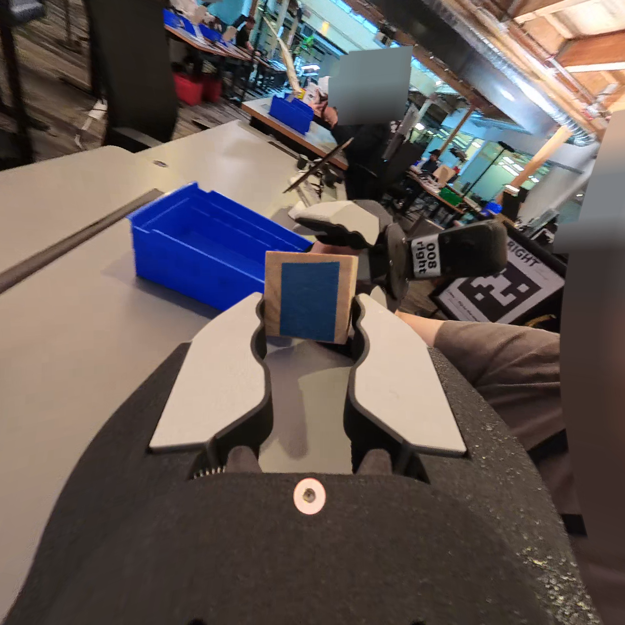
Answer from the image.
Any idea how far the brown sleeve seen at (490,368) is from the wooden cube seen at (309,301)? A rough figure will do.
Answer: That's roughly 16 inches.
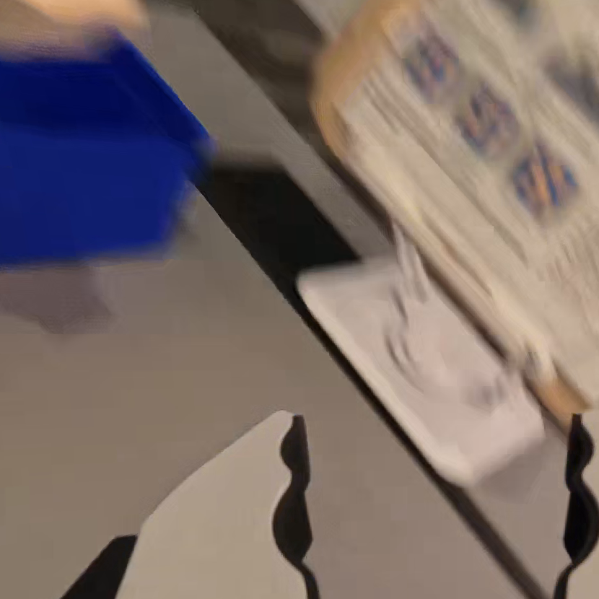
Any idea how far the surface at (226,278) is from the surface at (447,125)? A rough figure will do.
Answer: That's roughly 8 inches.
